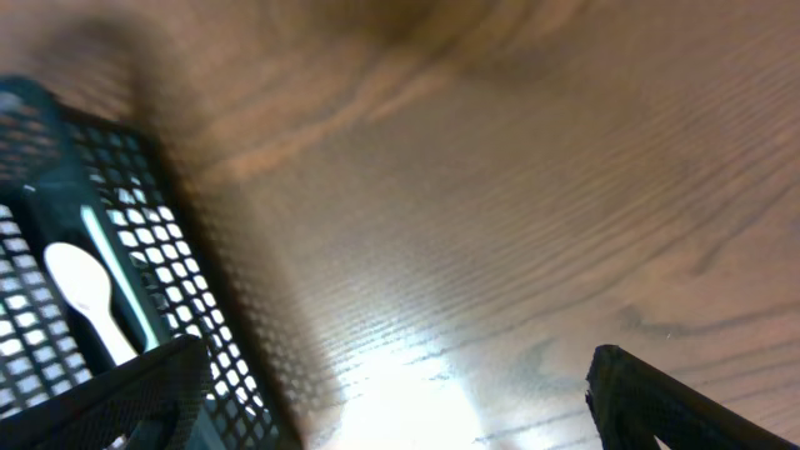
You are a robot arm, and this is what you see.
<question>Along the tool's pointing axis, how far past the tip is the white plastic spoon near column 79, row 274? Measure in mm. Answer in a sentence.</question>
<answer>Counting only the direction the gripper points, the white plastic spoon near column 79, row 274 is ahead of the jaw tips by 163 millimeters.</answer>
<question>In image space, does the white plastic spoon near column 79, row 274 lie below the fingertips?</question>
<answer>No.</answer>
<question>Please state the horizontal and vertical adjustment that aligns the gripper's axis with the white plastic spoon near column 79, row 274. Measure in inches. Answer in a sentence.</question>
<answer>Aligning the claw with the white plastic spoon near column 79, row 274 in the gripper's own frame takes 8.6 inches to the left and 3.0 inches down.</answer>
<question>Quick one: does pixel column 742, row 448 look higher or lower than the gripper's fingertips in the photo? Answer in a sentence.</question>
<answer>Pixel column 742, row 448 is lower in the photo.</answer>
